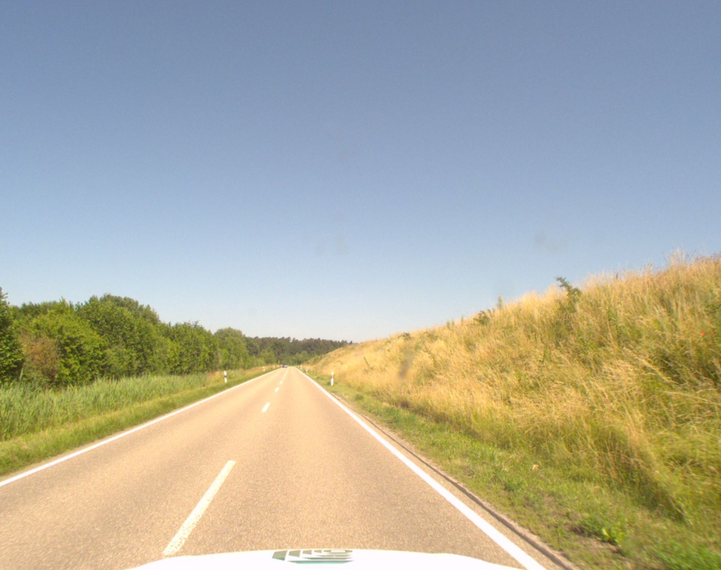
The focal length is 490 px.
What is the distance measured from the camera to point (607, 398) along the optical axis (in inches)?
328

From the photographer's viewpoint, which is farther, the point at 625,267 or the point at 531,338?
the point at 625,267

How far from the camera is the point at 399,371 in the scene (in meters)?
26.6

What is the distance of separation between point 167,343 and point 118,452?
3930 cm

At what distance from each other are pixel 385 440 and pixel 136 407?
10319mm

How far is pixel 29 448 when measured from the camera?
7.61 m

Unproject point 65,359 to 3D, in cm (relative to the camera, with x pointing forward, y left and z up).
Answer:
(2472, 1600, -386)

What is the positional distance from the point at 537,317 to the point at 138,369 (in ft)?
102

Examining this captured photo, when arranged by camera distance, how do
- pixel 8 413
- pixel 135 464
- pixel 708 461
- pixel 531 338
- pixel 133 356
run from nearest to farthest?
pixel 708 461 → pixel 135 464 → pixel 8 413 → pixel 531 338 → pixel 133 356

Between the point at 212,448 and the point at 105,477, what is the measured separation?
243cm

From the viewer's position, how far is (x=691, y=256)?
1613 cm

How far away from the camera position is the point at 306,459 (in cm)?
758

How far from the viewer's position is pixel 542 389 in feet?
34.0

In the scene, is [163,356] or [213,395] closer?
[213,395]

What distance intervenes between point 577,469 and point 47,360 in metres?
24.8

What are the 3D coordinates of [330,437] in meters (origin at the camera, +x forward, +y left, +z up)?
(9.98, 0.67, -3.14)

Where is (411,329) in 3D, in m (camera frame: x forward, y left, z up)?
(49.10, -4.67, -4.45)

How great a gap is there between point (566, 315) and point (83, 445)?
15.7 metres

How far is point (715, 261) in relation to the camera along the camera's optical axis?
15138mm

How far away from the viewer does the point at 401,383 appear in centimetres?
2131

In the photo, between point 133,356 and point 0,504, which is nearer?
point 0,504

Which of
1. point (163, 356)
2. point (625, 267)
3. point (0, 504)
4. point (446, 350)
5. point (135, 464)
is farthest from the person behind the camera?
point (163, 356)

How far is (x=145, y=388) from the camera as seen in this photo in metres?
19.6
